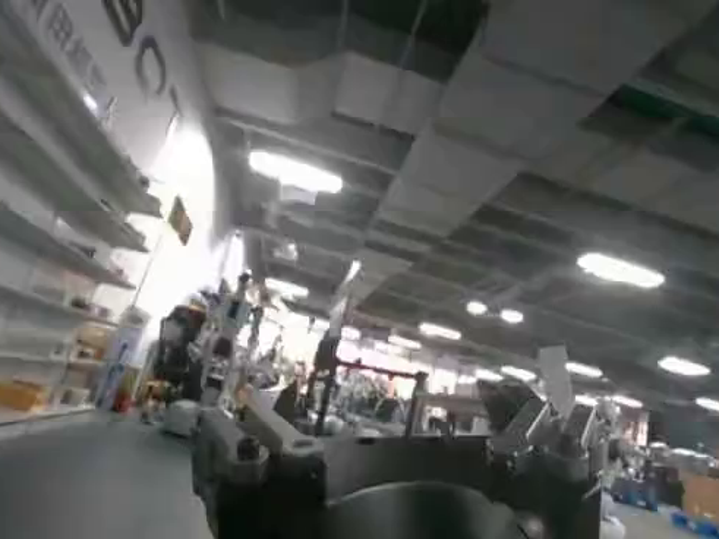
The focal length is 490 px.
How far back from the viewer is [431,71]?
3072 mm

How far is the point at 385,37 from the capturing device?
312.4cm

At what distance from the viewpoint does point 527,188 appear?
4.049 meters

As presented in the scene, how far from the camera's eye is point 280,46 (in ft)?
10.959

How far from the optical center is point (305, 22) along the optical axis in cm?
327.1

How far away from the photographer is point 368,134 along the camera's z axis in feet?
13.133

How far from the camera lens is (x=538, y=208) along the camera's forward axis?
404.9 cm

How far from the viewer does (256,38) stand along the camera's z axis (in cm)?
338.0

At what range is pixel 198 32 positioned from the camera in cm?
345.5
